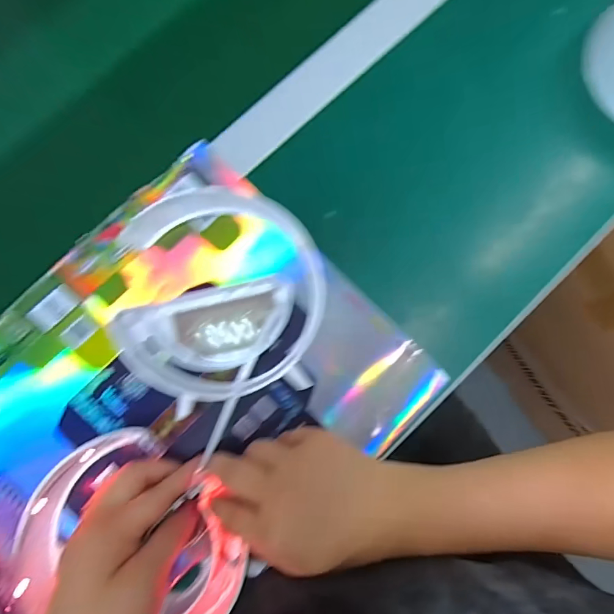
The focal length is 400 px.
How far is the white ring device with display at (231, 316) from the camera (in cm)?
30.8
